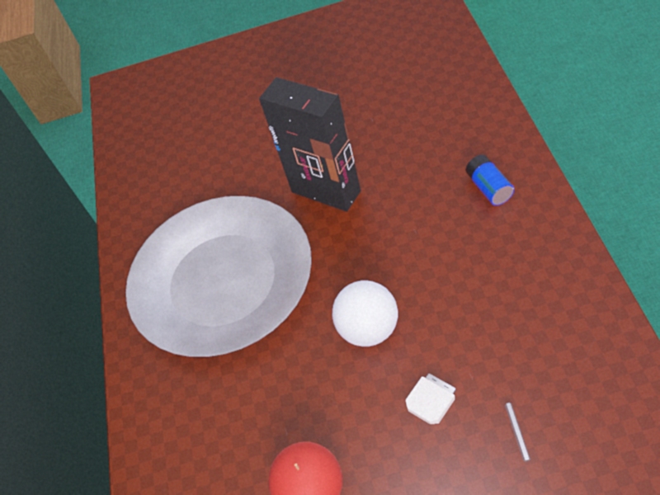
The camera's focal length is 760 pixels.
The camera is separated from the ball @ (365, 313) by 32.1 inches.
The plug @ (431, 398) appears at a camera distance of 31.7 inches.
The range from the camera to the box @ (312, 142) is 35.4 inches.
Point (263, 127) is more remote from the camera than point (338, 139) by 8.2 inches.
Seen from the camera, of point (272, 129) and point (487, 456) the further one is point (272, 129).
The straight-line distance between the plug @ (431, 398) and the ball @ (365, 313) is 4.5 inches.
